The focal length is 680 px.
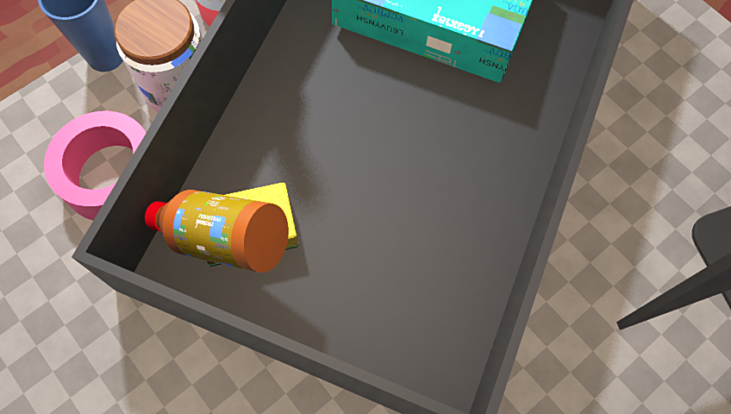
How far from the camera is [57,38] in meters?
1.813

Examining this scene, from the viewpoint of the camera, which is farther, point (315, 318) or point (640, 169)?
point (640, 169)

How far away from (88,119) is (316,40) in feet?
0.934

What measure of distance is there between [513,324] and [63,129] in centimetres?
51.9

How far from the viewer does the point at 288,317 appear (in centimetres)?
71.6

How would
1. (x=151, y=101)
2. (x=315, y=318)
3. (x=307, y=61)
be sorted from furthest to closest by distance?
1. (x=307, y=61)
2. (x=151, y=101)
3. (x=315, y=318)

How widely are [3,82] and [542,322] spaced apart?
1.598 m

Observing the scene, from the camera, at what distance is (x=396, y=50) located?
0.839 metres

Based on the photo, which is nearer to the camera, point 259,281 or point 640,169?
point 259,281

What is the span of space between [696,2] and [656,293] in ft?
1.308

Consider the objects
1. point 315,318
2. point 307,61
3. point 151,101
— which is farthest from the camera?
point 307,61

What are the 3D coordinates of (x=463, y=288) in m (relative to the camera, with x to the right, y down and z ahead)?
(0.105, 0.087, 0.728)

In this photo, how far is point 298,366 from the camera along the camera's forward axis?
0.677 meters

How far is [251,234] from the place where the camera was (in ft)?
2.009

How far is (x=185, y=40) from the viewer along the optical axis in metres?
0.703

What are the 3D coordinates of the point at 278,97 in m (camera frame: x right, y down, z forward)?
(-0.105, -0.131, 0.814)

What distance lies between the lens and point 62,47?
70.95 inches

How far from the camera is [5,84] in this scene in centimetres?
175.9

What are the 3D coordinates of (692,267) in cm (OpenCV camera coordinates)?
(35.6, 6.6, 74.1)

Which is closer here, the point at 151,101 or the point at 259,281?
the point at 259,281

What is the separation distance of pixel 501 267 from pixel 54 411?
1.583ft

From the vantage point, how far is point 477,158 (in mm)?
785

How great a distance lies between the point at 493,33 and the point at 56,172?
50.1 cm
